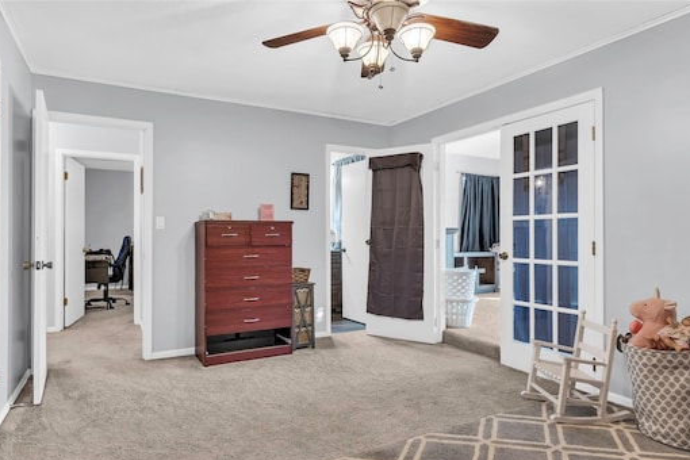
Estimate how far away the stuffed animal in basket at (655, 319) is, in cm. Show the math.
Edges: (657, 288), (657, 349)
Real span ≈ 32.1 cm
Span in the image = 349 - 288 = 61 px
Focal length ≈ 470 px
Distance = focal length × real span / span in the image = 470 × 32.1 / 61 = 247.3 cm
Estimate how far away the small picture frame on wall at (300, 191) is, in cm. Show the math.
Edges: (300, 172), (299, 210)
Real span ≈ 37.6 cm
Span in the image = √((300 - 299)² + (210 - 172)²) = 38 px
Distance = focal length × real span / span in the image = 470 × 37.6 / 38 = 465.1 cm
